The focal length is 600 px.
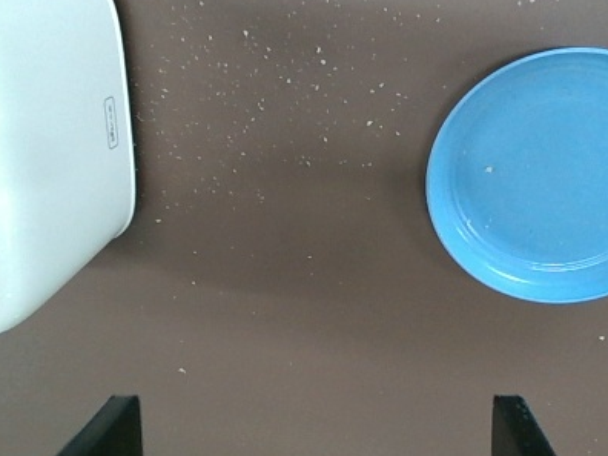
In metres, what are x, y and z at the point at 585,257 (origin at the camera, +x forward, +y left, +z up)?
(0.445, -0.218, -0.023)

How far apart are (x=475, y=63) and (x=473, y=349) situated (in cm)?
25.0

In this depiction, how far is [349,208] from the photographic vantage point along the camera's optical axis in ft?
1.558

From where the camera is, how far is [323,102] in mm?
438

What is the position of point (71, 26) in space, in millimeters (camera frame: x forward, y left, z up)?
(373, 144, 125)

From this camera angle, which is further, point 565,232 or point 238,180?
point 238,180

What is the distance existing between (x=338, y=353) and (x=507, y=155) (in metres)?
0.236

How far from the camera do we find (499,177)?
432 millimetres

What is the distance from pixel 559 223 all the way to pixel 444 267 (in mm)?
98

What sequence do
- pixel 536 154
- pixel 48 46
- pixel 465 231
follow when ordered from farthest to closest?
pixel 465 231, pixel 536 154, pixel 48 46

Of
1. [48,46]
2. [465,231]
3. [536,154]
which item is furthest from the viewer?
[465,231]

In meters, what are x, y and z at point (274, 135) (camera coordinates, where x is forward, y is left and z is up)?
(0.458, 0.022, 0.071)

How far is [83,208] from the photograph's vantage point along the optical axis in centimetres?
41.1

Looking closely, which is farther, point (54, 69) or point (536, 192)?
point (536, 192)

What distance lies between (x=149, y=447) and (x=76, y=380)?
10.4 centimetres

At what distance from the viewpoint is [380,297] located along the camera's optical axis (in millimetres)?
509

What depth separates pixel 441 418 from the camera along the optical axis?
55.8 centimetres

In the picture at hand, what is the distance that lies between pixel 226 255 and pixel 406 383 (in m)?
0.200

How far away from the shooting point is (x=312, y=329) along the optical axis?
53.6 cm

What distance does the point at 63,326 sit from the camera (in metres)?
0.586

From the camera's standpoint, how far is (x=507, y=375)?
523mm

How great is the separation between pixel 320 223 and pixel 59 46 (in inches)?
9.00

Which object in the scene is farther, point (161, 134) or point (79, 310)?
point (79, 310)
